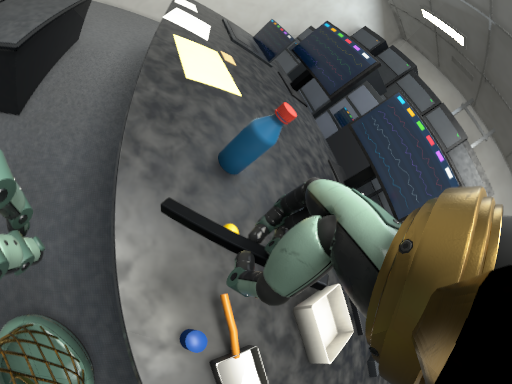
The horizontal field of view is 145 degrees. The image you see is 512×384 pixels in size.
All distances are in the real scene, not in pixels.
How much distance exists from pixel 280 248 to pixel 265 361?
27.5 centimetres

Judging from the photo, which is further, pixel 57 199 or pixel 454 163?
pixel 454 163

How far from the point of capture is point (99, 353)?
0.45 m

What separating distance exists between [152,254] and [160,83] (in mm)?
347

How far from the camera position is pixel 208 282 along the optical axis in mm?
246

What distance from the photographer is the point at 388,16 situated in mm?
2216

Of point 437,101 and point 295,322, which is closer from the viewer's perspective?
point 295,322

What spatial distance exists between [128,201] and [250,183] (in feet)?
0.79

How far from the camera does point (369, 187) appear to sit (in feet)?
7.50

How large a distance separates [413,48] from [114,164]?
16.778 feet

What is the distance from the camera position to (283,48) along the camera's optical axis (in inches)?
38.39

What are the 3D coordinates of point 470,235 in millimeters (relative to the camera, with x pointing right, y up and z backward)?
(41, -8, -22)

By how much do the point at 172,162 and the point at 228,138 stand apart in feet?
0.54

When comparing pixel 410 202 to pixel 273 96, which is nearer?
pixel 410 202

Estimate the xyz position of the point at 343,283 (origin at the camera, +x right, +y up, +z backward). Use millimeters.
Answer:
(30, -31, -60)

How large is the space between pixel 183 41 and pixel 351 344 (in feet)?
3.39

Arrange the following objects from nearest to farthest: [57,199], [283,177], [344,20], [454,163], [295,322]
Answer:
[295,322], [283,177], [57,199], [454,163], [344,20]

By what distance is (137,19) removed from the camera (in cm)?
162.2

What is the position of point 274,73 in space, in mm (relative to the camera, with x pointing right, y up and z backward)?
(110, 704, -1056)

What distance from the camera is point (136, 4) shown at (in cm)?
154.1

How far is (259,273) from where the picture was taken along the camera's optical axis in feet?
0.33

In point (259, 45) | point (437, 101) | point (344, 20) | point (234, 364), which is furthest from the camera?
point (344, 20)

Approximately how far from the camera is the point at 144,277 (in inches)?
7.57
